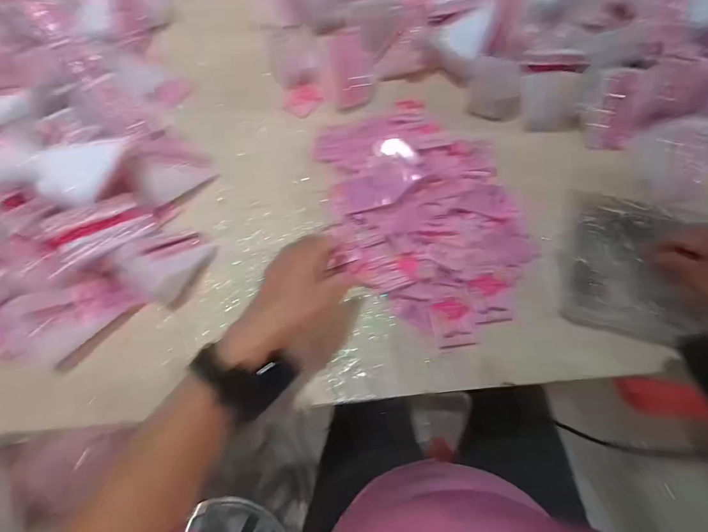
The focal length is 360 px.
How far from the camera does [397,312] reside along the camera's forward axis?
0.396 metres

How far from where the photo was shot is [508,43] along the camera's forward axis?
51.7cm

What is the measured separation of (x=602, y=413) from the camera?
58.3 centimetres

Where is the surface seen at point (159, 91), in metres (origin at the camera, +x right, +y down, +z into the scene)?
(-0.276, -0.247, 0.508)

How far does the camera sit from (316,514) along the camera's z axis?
571 millimetres

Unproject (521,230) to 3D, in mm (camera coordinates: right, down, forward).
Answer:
(202, -43, 431)

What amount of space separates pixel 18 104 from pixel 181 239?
0.830ft

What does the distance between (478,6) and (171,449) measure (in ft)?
1.963

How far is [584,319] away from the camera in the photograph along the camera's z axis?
0.396 m

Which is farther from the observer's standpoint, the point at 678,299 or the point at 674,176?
the point at 674,176

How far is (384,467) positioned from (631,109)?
0.637m

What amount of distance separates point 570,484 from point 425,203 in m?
0.494

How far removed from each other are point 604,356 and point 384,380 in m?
0.242

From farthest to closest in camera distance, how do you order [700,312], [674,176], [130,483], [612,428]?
[612,428] > [674,176] > [700,312] > [130,483]

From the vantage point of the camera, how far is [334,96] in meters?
0.522

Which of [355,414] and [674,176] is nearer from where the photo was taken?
[674,176]

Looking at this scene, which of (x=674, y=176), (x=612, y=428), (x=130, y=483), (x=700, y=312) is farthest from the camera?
(x=612, y=428)

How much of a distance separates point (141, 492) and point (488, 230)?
40.5 centimetres

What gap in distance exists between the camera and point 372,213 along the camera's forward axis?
0.427 metres

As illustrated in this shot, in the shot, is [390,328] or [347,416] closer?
[390,328]

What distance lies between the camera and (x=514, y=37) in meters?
0.510

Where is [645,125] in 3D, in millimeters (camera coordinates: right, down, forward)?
(369, -179, 454)

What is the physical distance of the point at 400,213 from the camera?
41.9 cm
